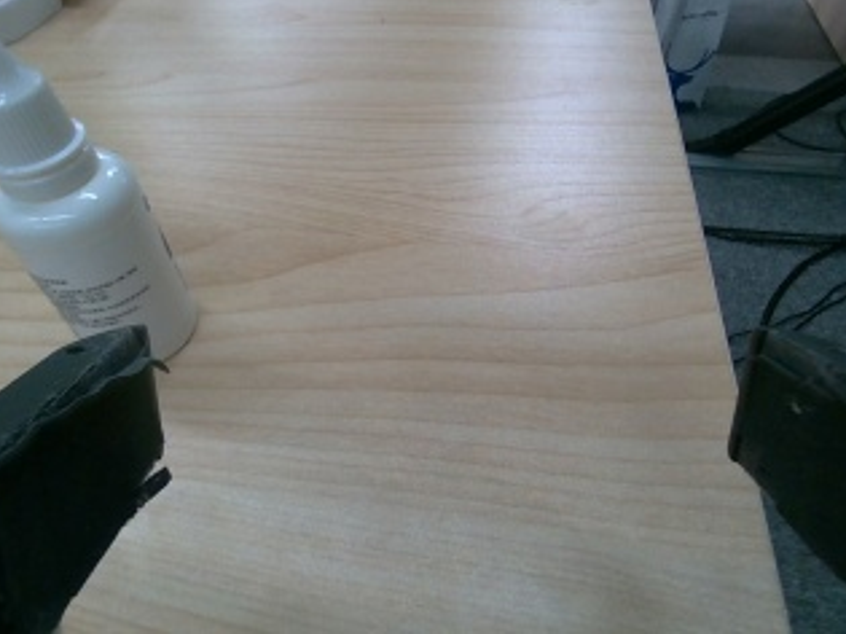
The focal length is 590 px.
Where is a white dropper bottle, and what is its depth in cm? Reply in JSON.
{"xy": [84, 210], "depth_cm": 12.0}
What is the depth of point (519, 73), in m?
0.244
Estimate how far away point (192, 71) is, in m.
0.262
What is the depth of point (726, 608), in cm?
10.9
